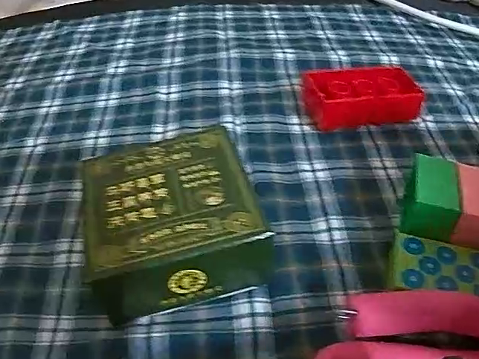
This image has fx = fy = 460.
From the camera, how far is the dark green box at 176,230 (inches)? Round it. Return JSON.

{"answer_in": 6}

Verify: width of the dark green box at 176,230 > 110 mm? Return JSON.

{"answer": false}

